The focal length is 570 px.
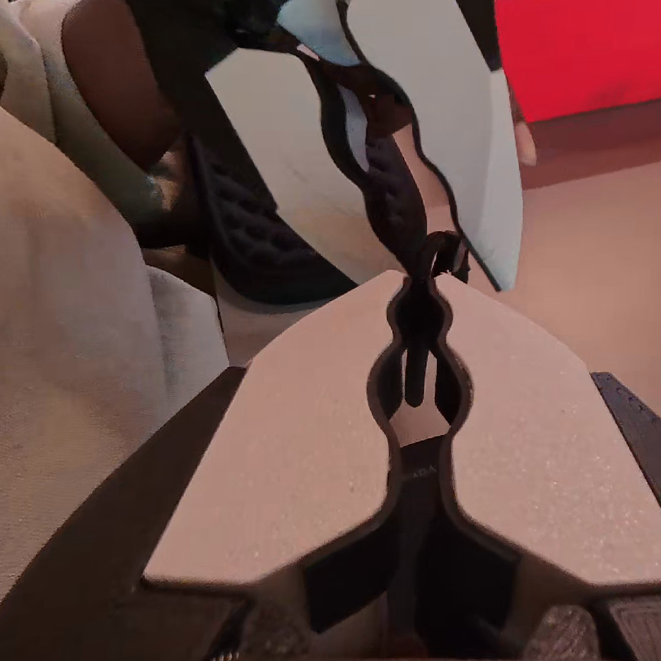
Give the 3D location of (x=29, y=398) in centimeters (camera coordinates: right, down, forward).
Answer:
(-8.9, 2.1, 19.3)

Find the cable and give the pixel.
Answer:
(421,360)

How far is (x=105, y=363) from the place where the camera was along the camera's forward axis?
0.23m

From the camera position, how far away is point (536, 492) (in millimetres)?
71

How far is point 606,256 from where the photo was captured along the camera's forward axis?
1.052 ft

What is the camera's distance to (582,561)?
0.06 m

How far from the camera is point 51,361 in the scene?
0.21m

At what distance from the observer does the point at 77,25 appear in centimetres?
28.3

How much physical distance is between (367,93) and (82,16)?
6.66 inches

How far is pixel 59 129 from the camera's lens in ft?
0.98

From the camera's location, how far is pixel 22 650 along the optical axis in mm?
64

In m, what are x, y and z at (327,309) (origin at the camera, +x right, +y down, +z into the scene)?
(0.001, -0.004, 0.113)
